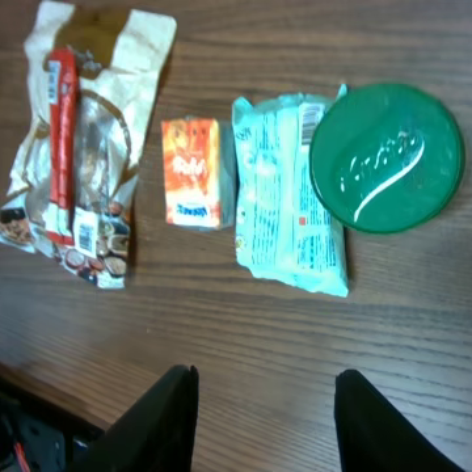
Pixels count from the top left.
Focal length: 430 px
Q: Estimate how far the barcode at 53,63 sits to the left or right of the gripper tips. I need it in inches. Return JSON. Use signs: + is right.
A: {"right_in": -6.9}
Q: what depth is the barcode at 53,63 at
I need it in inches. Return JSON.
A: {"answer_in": 13.3}
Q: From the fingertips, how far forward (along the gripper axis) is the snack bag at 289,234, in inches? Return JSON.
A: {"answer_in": 6.9}
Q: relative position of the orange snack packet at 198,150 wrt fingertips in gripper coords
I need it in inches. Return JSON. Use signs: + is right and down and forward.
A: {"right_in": -2.0, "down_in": -0.1, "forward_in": 8.7}
